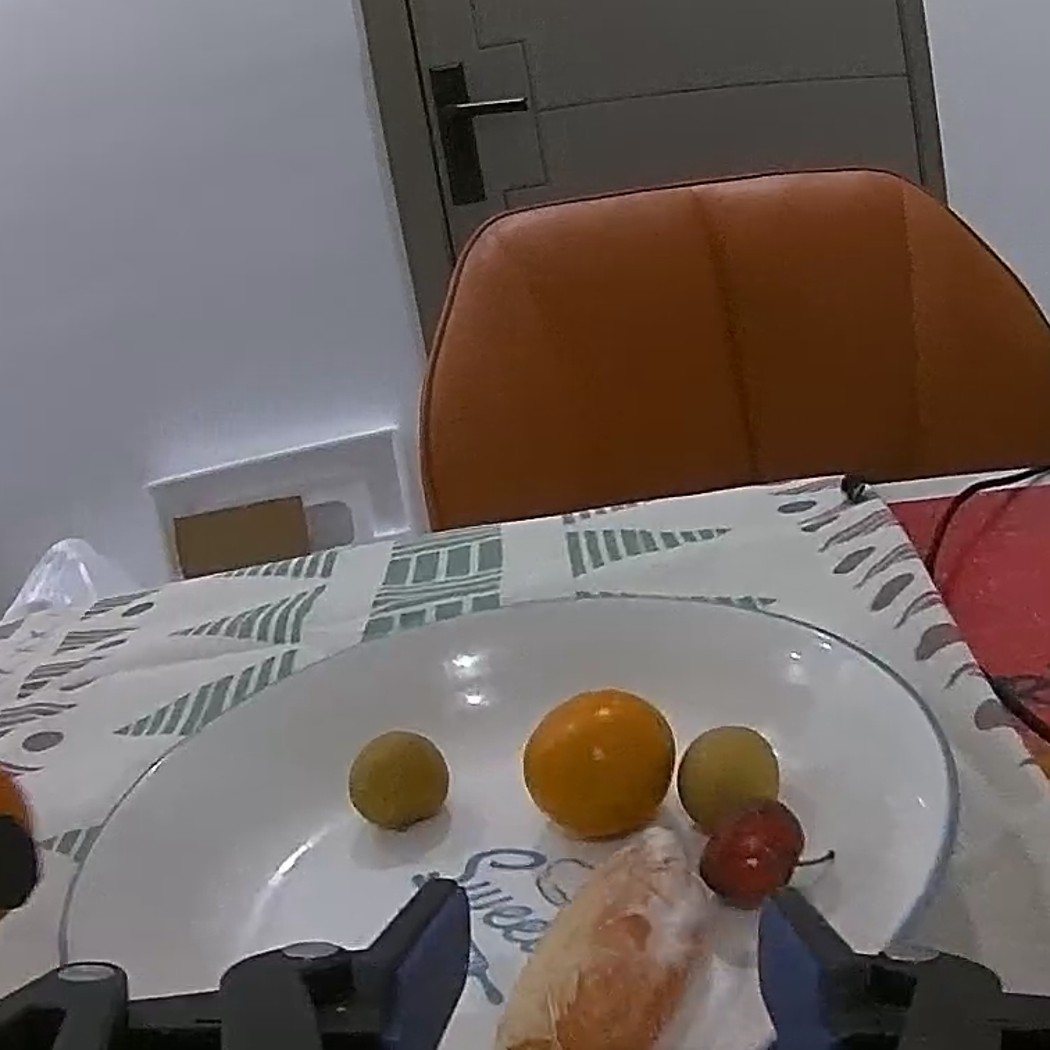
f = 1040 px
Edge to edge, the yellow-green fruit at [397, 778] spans 0.028 meters.
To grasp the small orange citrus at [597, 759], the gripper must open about 0.037 meters.
